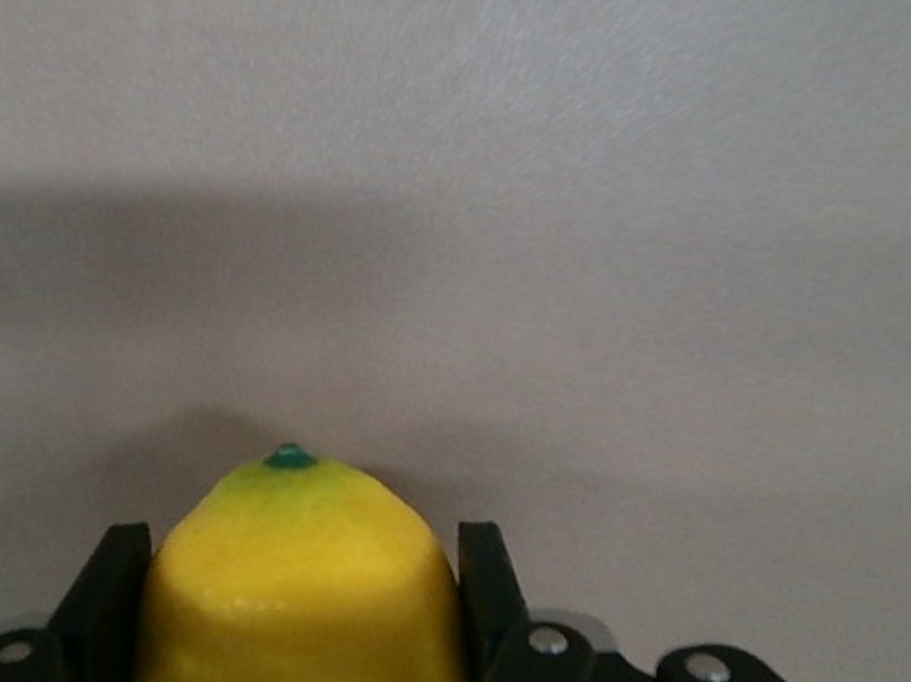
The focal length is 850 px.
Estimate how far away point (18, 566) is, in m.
0.196
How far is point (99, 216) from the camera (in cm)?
18.7
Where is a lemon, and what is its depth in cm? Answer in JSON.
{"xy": [301, 654], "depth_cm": 12.4}
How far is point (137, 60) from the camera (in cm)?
18.3
